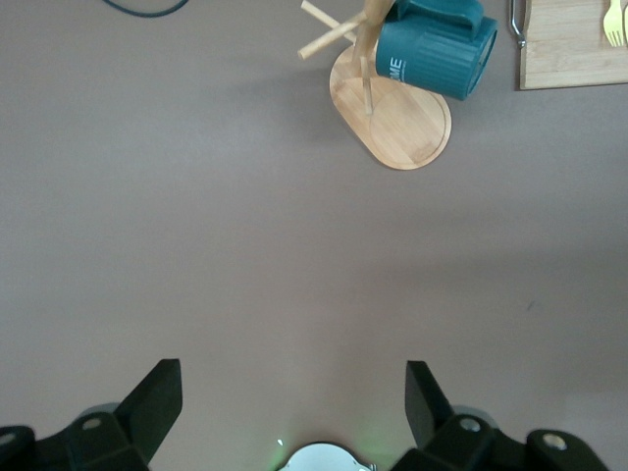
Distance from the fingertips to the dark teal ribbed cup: three hundred thirty-three millimetres.
